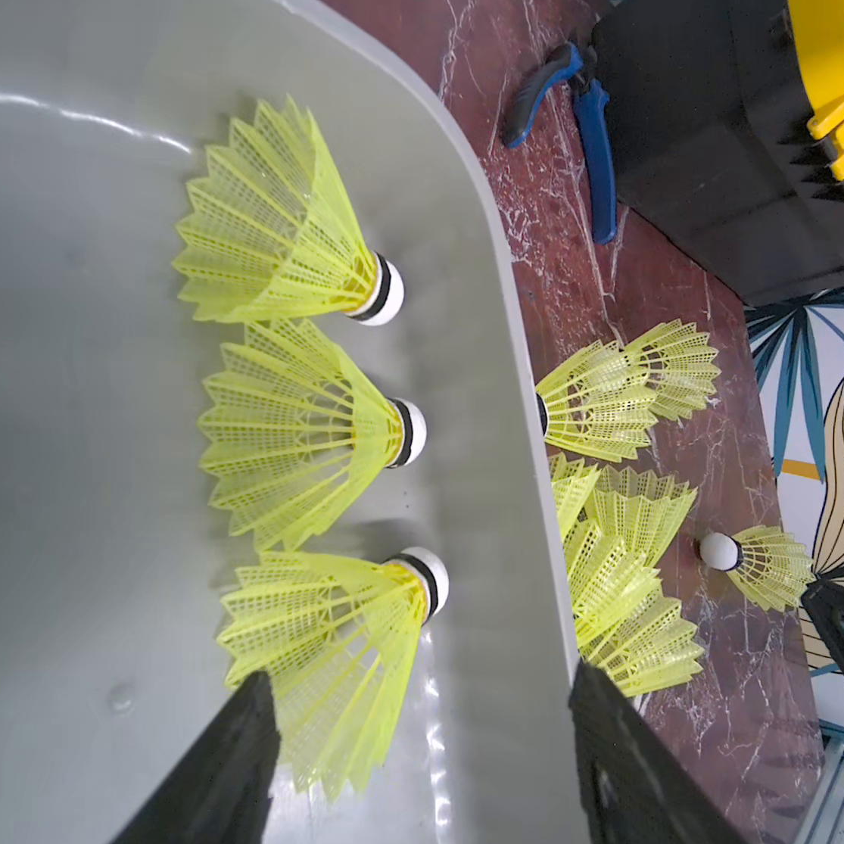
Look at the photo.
Looking at the gripper, you'd find the neon yellow shuttlecock at [276, 256] off to the left in this shot.
The neon yellow-green shuttlecock at [594, 395], compared to the neon yellow shuttlecock at [276, 256], appears on the right side in the image.
the neon yellow-green shuttlecock at [594, 395] is the destination; in depth from the camera, the neon yellow shuttlecock at [276, 256] goes farther
The way the neon yellow shuttlecock at [276, 256] must go, vertically in the frame, to land at the neon yellow-green shuttlecock at [594, 395] is down.
